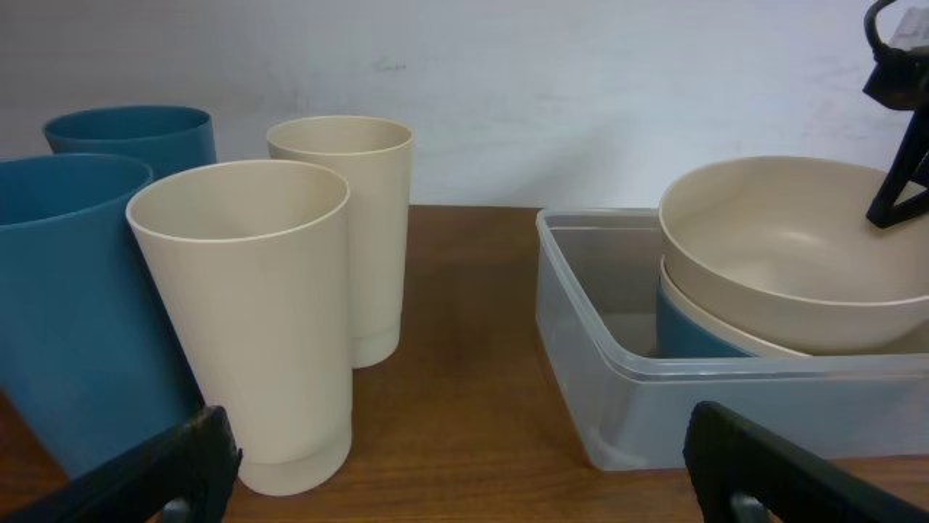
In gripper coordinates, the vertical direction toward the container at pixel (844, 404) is down.
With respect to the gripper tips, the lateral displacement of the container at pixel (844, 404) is 21.1 cm right.
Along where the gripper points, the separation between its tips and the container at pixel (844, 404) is 12.8 cm.
